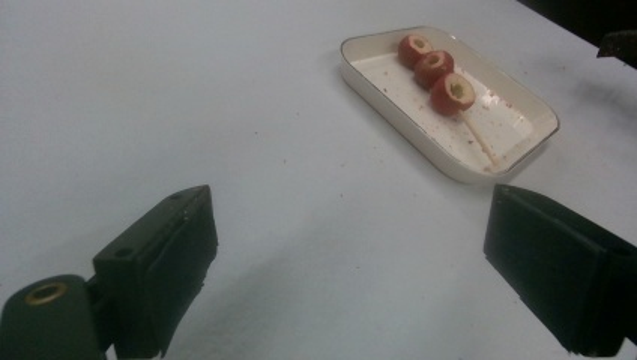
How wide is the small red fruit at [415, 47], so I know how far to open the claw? about 29 millimeters
